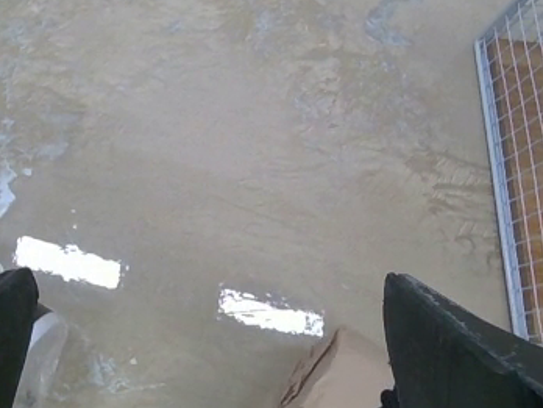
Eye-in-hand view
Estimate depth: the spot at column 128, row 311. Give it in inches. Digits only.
12
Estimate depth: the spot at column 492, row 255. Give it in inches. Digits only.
14
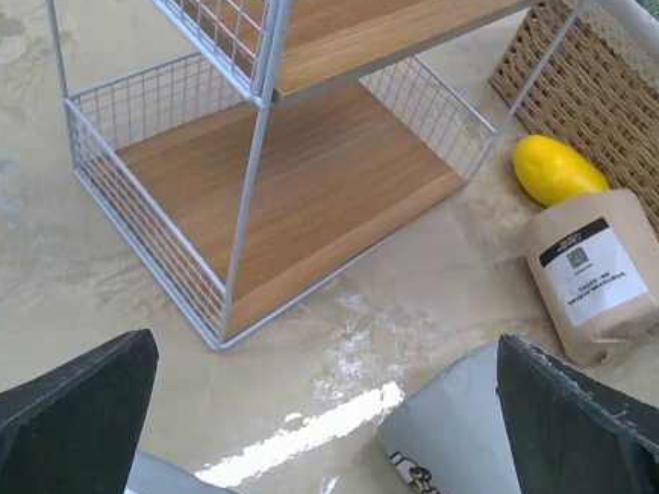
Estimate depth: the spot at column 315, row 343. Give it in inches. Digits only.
18
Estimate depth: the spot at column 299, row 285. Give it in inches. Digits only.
18
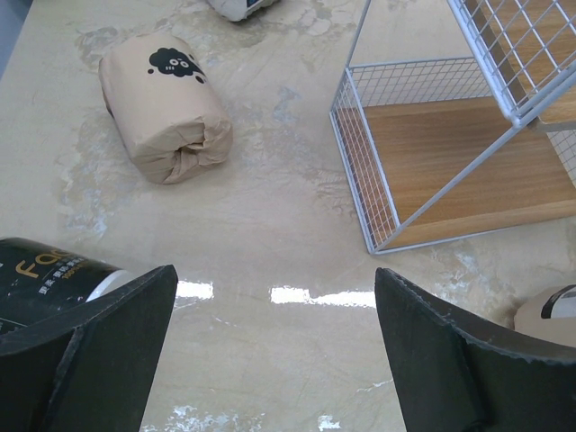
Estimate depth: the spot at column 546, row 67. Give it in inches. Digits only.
7
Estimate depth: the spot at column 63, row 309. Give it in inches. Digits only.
10
